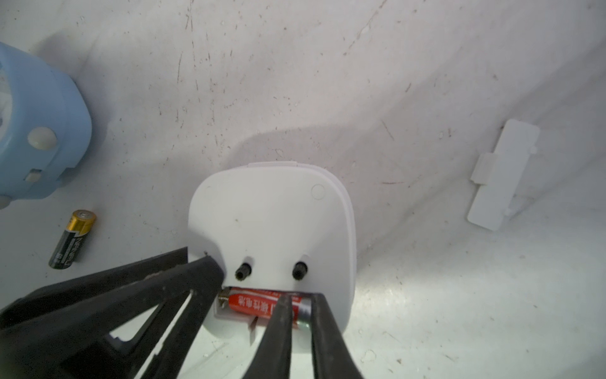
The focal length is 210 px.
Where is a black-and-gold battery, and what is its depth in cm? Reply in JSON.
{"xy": [83, 217], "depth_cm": 16.9}
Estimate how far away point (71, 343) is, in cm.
6.9
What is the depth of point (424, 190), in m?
0.128
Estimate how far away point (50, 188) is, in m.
0.165
